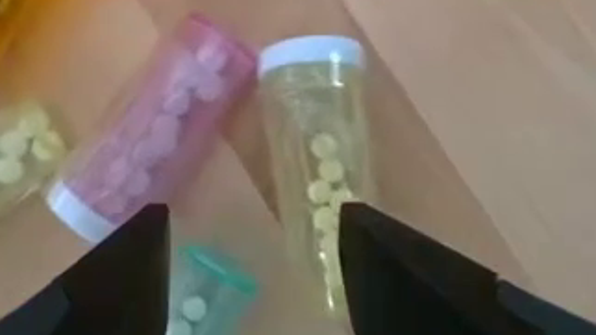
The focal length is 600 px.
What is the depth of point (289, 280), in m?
0.17
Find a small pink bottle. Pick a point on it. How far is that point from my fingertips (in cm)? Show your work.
Where the fingertips would meet: pixel (271, 236), depth ≈ 10.9 cm
Small pink bottle: pixel (126, 171), depth ≈ 15.6 cm
Ahead = object depth − fingertip depth = 15.6 − 10.9 = 4.7 cm
Right of the fingertips ≈ -3.3 cm
Down from the fingertips ≈ -0.9 cm
Straight-line distance = √(ahead² + right² + down²) = √(4.7² + (-3.3)² + (-0.9)²) = 5.8 cm
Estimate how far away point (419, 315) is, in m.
0.08
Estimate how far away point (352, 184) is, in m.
0.15
